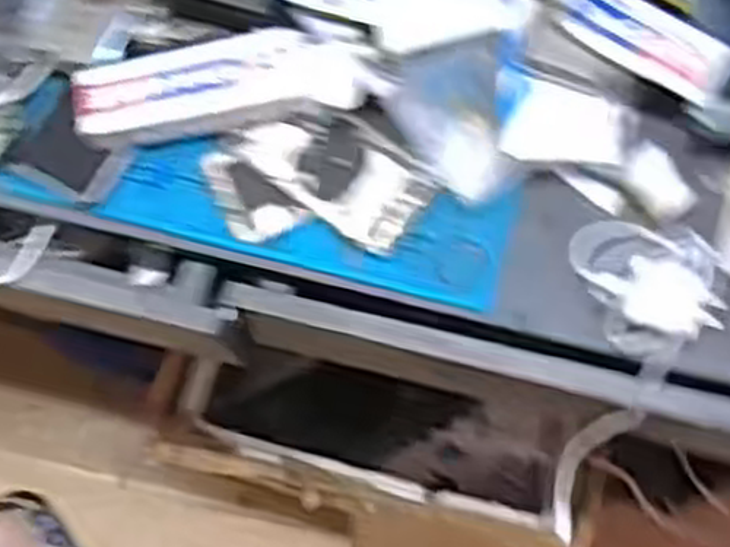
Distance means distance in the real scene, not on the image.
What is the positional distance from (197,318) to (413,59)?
9.33 inches

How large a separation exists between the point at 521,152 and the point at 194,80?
22.4cm

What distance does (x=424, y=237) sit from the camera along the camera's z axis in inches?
29.13

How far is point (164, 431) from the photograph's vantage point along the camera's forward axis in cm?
123.4

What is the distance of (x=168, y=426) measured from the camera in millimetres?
1238

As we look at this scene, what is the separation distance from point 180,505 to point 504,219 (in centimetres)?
86.4

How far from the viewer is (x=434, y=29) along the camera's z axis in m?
0.73

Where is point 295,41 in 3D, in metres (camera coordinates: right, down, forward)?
(-0.047, -0.159, 0.743)

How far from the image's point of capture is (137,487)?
146.2 centimetres

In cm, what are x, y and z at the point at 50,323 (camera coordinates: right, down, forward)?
(-35.4, 5.3, 127.6)

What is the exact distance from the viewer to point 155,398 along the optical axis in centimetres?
122.1

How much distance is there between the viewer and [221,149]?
760 millimetres

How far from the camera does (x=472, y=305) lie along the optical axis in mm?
741

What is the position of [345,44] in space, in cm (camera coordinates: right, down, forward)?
(-1.3, -15.8, 74.7)

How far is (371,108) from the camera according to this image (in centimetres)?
74.4
